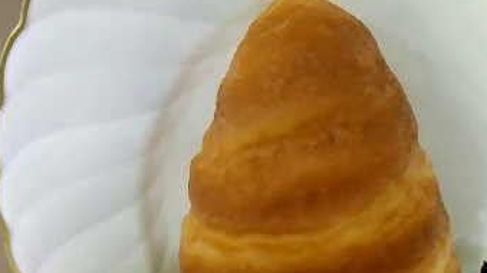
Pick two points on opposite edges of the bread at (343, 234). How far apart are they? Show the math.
True size ≈ 6.1 cm
Endpoints: (183, 231), (453, 237)
Apparent size = √((453 - 183)² + (237 - 231)²) = 270 px
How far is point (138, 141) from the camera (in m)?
0.122
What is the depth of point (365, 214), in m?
0.100
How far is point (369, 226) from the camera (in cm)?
10.0
